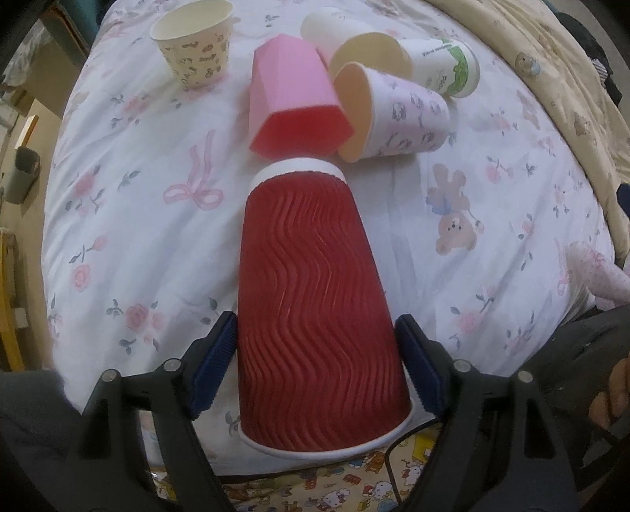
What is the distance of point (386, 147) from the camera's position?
0.139 m

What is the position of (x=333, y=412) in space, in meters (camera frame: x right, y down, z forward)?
(0.006, 0.052, 0.066)

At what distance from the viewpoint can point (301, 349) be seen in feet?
0.253

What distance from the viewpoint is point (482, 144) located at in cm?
19.4

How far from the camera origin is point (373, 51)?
12.9 centimetres

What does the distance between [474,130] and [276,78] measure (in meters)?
0.211

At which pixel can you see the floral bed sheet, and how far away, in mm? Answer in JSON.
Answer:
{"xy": [130, 221], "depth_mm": 140}

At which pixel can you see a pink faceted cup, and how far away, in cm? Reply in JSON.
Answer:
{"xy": [295, 95], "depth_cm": 11.4}

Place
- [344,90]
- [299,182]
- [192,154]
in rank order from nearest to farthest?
1. [299,182]
2. [344,90]
3. [192,154]

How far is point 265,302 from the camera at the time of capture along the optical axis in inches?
3.52

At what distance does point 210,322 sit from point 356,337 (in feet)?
0.339

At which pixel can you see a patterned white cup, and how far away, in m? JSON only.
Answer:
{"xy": [398, 114], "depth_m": 0.120}

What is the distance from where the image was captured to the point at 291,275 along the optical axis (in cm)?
9.0

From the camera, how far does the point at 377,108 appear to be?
0.373 ft

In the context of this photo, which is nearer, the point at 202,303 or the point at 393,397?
the point at 393,397

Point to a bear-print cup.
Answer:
(195, 47)

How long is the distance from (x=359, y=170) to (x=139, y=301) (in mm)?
186

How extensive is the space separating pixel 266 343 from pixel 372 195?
13.2cm

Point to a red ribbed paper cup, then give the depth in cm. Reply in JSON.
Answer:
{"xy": [315, 307], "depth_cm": 8.3}

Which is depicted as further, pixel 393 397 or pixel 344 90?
pixel 344 90

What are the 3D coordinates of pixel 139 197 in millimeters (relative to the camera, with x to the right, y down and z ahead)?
(-134, -42, 145)

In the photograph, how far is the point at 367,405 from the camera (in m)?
0.068
